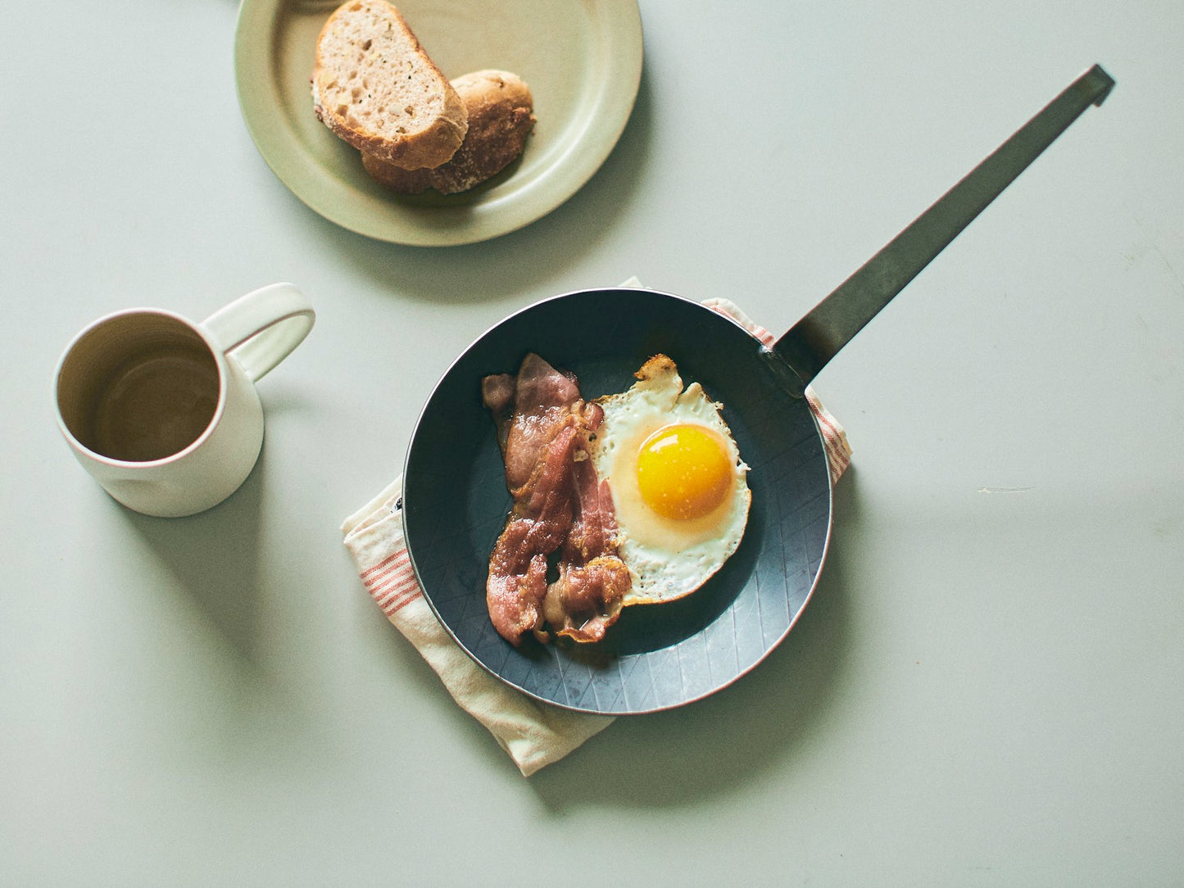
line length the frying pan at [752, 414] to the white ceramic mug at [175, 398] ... 0.27 metres
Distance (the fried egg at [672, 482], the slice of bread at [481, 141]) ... 0.19 metres
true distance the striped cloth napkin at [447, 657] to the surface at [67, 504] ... 0.20 metres
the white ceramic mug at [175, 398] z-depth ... 0.48 metres
